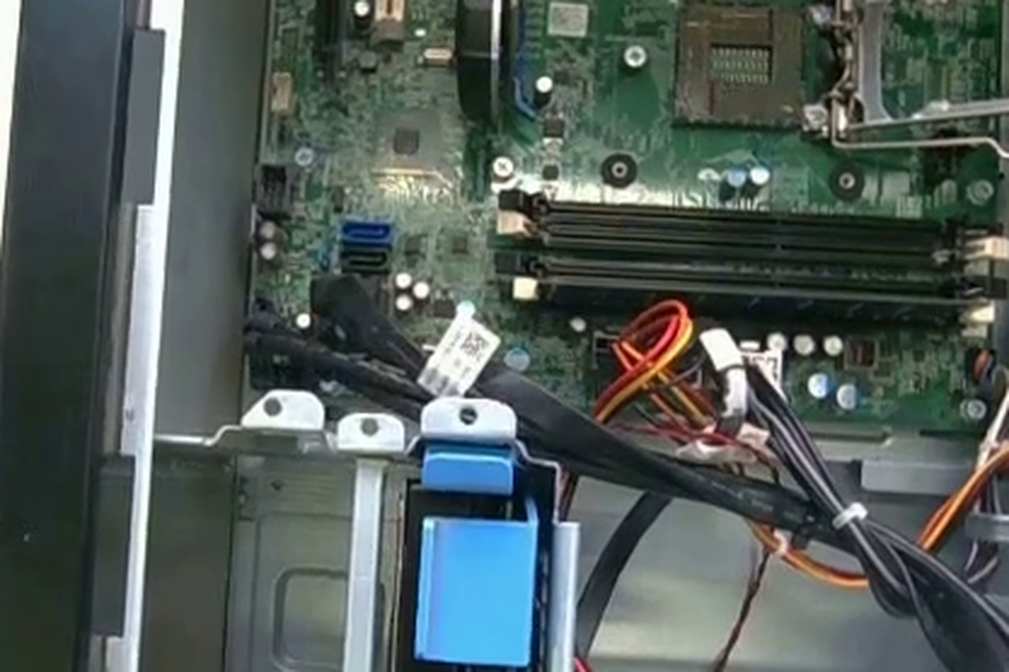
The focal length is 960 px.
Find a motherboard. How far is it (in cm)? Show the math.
Position in the image: (560, 61)
Edge pixels: (266, 116), (987, 140)
Size in the image = √((987 − 266)² + (140 − 116)²) = 721 px
Physical size ≈ 23.1 cm
Distance = focal length × physical size / size in the image = 960 × 23.1 / 721 = 30.8 cm
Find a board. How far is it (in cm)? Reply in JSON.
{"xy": [373, 141], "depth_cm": 32.1}
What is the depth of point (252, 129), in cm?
31.3
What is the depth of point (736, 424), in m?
0.257
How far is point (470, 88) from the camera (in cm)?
27.2
